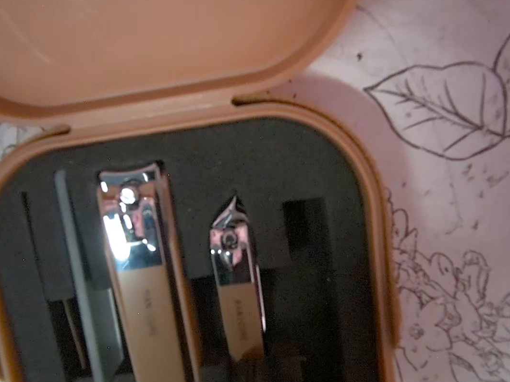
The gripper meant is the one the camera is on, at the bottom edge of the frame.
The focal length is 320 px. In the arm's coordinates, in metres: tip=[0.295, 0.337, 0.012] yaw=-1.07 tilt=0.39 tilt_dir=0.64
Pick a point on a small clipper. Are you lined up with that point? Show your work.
Small clipper: at (235, 292)
Going straight down, the gripper lands at: (256, 360)
Error right in the picture ~ -0.005 m
Error up in the picture ~ 0.027 m
Picture right, in the arm's axes = (cos(yaw), sin(yaw)) = (cos(-1.07), sin(-1.07)) = (0.480, -0.877)
Picture up, in the arm's axes = (-sin(yaw), cos(yaw)) = (0.877, 0.480)
Move = error right * picture right + error up * picture up = -0.005 * (0.480, -0.877) + 0.027 * (0.877, 0.480) = (0.021, 0.017) m
Target = tip + move = (0.295, 0.337) + (0.021, 0.017) = (0.316, 0.354) m
Distance to move = sqrt(0.021**2 + 0.017**2) = 0.027 m
Lined up (within 0.02 m)? 0.027 >= 0.02, so no
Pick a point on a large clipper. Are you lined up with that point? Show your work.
Large clipper: at (148, 311)
Going straight down, the gripper lands at: (256, 360)
Error right in the picture ~ -0.028 m
Error up in the picture ~ 0.022 m
Picture right, in the arm's axes = (cos(yaw), sin(yaw)) = (cos(-1.07), sin(-1.07)) = (0.480, -0.877)
Picture up, in the arm's axes = (-sin(yaw), cos(yaw)) = (0.877, 0.480)
Move = error right * picture right + error up * picture up = -0.028 * (0.480, -0.877) + 0.022 * (0.877, 0.480) = (0.006, 0.035) m
Target = tip + move = (0.295, 0.337) + (0.006, 0.035) = (0.301, 0.372) m
Distance to move = sqrt(0.006**2 + 0.035**2) = 0.036 m
Lined up (within 0.02 m)? 0.036 >= 0.02, so no
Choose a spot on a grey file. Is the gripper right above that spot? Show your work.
Grey file: at (88, 311)
Going straight down, the gripper lands at: (256, 360)
Error right in the picture ~ -0.044 m
Error up in the picture ~ 0.021 m
Picture right, in the arm's axes = (cos(yaw), sin(yaw)) = (cos(-1.07), sin(-1.07)) = (0.480, -0.877)
Picture up, in the arm's axes = (-sin(yaw), cos(yaw)) = (0.877, 0.480)
Move = error right * picture right + error up * picture up = -0.044 * (0.480, -0.877) + 0.021 * (0.877, 0.480) = (-0.003, 0.049) m
Target = tip + move = (0.295, 0.337) + (-0.003, 0.049) = (0.292, 0.386) m
Distance to move = sqrt((-0.003)**2 + 0.049**2) = 0.049 m
Lined up (within 0.02 m)? 0.049 >= 0.02, so no
